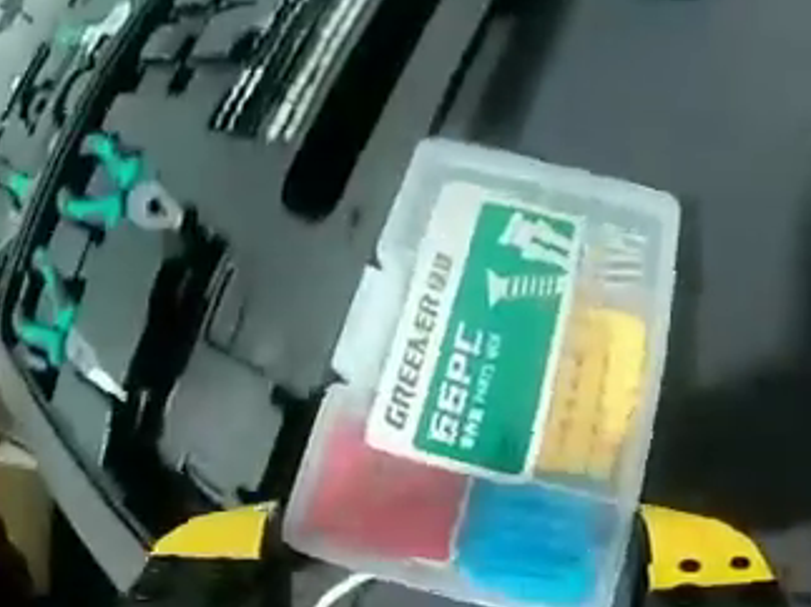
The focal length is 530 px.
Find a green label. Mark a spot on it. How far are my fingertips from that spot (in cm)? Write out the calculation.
Where the fingertips would meet: at (508, 486), depth: about 12.8 cm
Green label: at (465, 377), depth: about 10.3 cm
Ahead = object depth - fingertip depth = 10.3 - 12.8 = -2.5 cm
Right of the fingertips: about -1.1 cm
Down from the fingertips: about -3.4 cm
Total distance = sqrt(ahead^2 + right^2 + down^2) = sqrt((-2.5)^2 + (-1.1)^2 + (-3.4)^2) = 4.4 cm
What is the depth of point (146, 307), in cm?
18.8
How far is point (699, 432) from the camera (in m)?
0.13
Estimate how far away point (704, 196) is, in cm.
14.7
